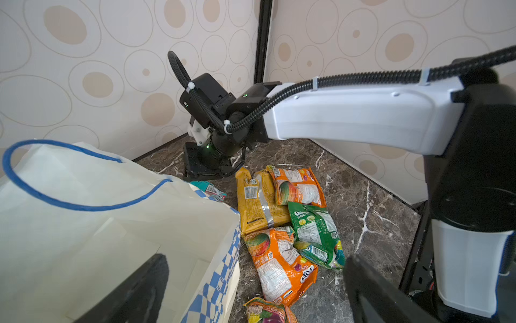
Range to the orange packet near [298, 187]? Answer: About 19 inches
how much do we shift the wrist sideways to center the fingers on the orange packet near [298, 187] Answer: Right 5 inches
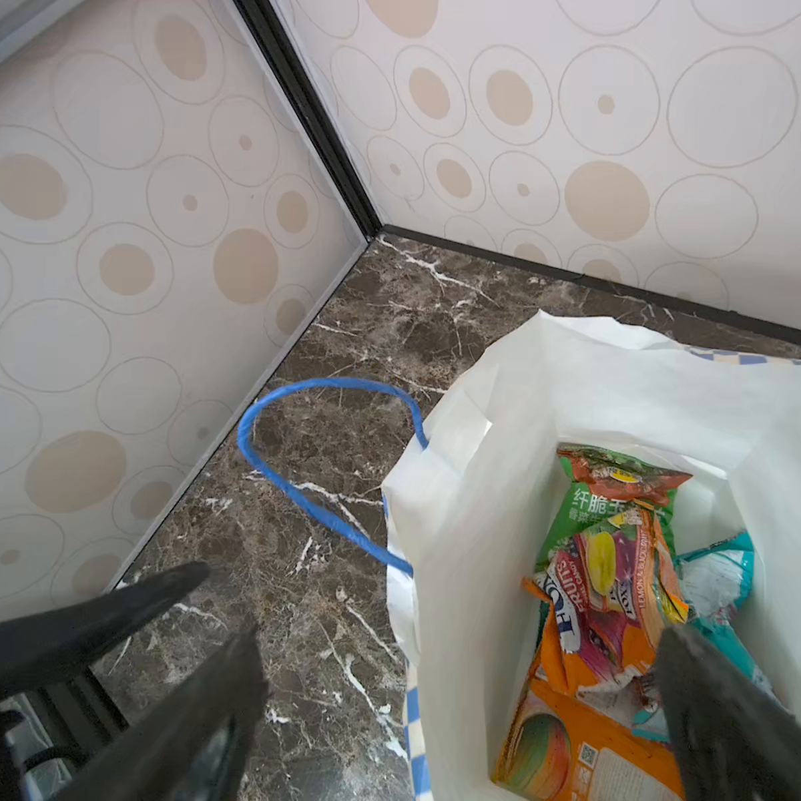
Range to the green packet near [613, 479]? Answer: About 17 inches
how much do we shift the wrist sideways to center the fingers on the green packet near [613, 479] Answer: Right 6 inches
